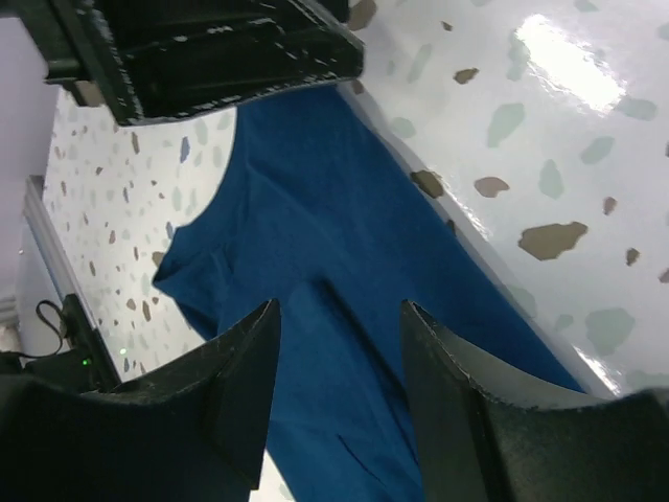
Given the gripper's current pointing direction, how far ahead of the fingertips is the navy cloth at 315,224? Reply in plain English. The approach-axis offset between the TCP and the navy cloth at 315,224 is 78 millimetres.
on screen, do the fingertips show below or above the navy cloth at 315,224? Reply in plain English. In the 2D image, the fingertips are below the navy cloth at 315,224.
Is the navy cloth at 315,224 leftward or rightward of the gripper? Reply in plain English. Relative to the end effector, the navy cloth at 315,224 falls on the left.
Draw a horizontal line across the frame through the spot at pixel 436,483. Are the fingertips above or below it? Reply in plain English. In the frame, the fingertips are above the spot at pixel 436,483.
